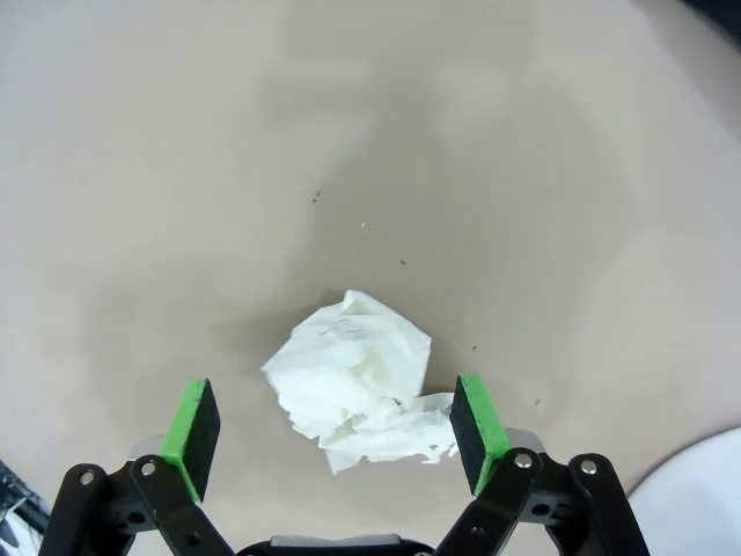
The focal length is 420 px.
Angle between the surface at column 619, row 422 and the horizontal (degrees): 0°
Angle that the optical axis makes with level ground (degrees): 65°
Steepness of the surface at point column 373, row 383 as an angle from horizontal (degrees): 26°
